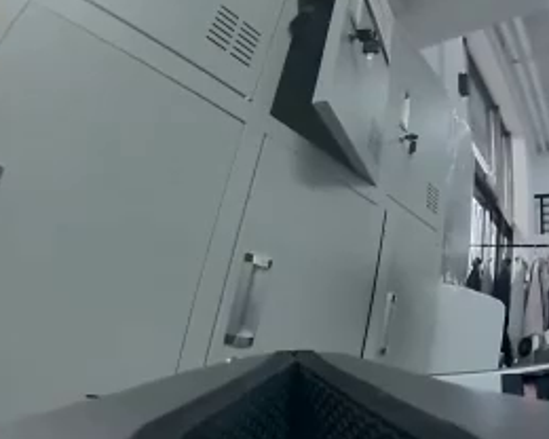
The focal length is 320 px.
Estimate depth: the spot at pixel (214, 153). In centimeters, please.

34.7 cm.

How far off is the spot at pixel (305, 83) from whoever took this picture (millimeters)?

443 mm.

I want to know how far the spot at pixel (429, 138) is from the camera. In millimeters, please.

725 mm.

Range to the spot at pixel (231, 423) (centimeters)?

7.7 cm.

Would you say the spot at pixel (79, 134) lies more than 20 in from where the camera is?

No.

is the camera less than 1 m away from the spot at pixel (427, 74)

Yes.

